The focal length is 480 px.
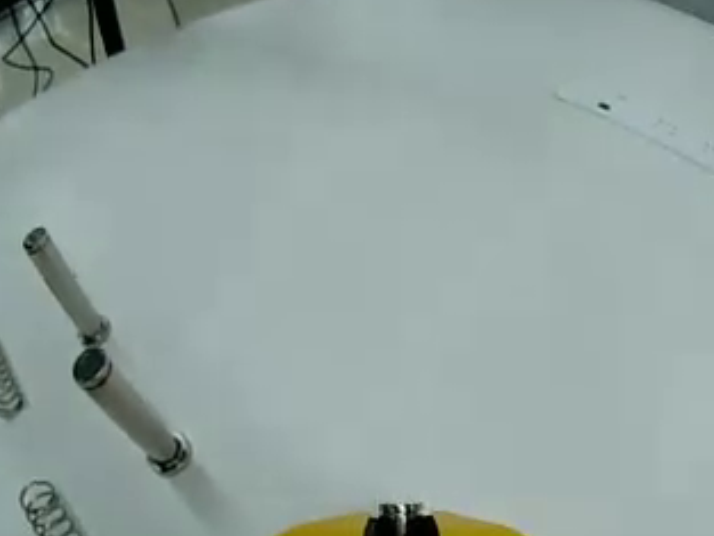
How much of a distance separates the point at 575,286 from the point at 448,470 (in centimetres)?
10.3

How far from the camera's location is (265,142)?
29.7cm

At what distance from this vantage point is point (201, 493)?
14.2 cm

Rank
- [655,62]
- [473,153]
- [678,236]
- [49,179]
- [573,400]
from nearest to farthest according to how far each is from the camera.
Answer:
[573,400]
[678,236]
[473,153]
[49,179]
[655,62]

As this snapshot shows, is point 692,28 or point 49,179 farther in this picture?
point 692,28

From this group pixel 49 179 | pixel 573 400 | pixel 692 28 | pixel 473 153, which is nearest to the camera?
pixel 573 400

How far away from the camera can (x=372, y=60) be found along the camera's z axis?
1.277 ft

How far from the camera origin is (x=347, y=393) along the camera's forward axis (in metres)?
0.168

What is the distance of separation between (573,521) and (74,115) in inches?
18.52

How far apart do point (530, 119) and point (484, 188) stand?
96 mm

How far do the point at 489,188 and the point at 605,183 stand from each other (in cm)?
7.3

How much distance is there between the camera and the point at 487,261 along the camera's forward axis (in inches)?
8.30

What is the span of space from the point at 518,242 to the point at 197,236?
0.157 m

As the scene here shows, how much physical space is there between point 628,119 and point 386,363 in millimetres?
279

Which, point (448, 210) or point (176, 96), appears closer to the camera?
point (448, 210)

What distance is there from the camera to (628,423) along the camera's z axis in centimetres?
14.9

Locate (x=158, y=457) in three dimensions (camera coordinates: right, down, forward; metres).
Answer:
(-0.068, 0.062, 0.144)

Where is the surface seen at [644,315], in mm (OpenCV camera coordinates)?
(124, 19, 182)

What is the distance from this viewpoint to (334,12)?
1.690 feet

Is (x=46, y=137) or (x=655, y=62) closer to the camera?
(x=46, y=137)

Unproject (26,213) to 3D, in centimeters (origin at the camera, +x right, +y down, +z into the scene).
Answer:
(-22.4, -4.1, 27.2)

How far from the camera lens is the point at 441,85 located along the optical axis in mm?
347

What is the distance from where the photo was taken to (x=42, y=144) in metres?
0.343
